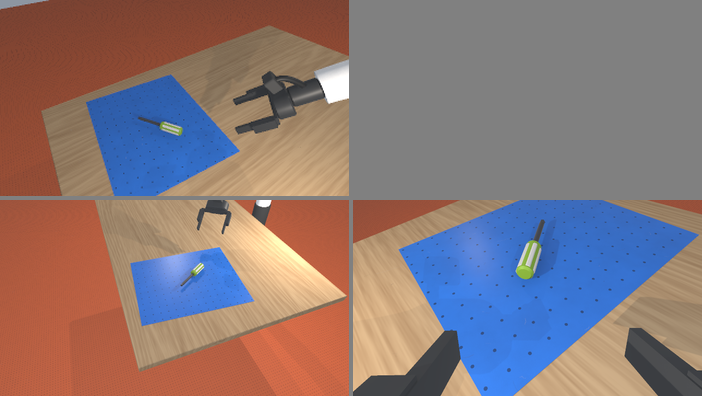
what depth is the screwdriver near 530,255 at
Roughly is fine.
About 27 centimeters.

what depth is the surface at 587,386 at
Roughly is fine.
About 18 centimeters.

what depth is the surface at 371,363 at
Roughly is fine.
About 21 centimeters.

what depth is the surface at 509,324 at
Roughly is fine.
About 23 centimeters.

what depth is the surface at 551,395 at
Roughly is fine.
About 17 centimeters.

